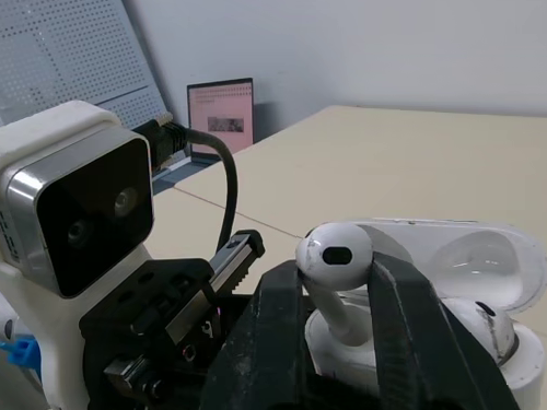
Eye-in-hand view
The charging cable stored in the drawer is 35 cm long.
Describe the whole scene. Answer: A black gripper holds a white earbud above an open white case on a pale tabletop, with another earbud still at the case. On the left is a camera-like device with a dark glossy front and a black cable behind it. In the background, an open laptop with a pinkish screen stands near a plain light wall, and a perforated panel is at the upper left.
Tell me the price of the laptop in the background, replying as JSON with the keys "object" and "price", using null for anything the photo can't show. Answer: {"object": "laptop", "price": null}
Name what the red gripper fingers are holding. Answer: The fingers are black; they hold a white earbud.
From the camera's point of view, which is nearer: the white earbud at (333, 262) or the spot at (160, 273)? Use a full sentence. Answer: The nearer to the camera, of the white earbud at (333, 262) and the spot at (160, 273), is the white earbud at (333, 262).
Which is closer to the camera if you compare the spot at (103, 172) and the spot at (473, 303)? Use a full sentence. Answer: Of the spot at (103, 172) and the spot at (473, 303), the shallower in depth is the spot at (473, 303).
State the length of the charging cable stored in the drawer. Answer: 35 cm
